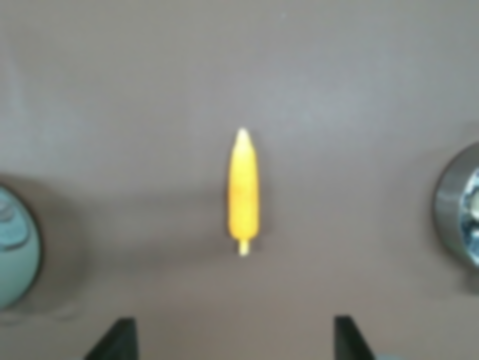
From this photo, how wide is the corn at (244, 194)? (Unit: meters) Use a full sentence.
Edge to edge, the corn at (244, 194) spans 0.05 m.
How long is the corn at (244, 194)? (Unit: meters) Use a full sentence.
The overall length of the corn at (244, 194) works out to 0.21 m.
